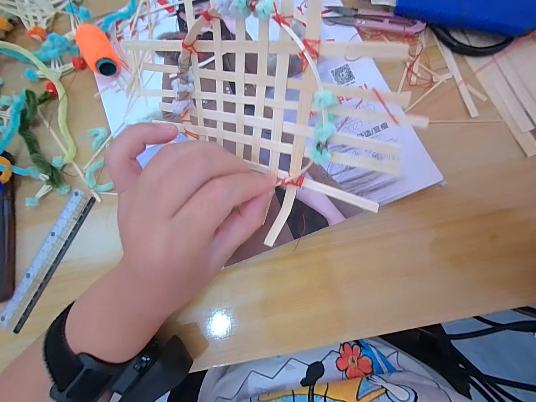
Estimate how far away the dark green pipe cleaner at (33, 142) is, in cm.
26.7
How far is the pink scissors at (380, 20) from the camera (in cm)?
25.2
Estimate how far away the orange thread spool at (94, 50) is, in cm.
26.6
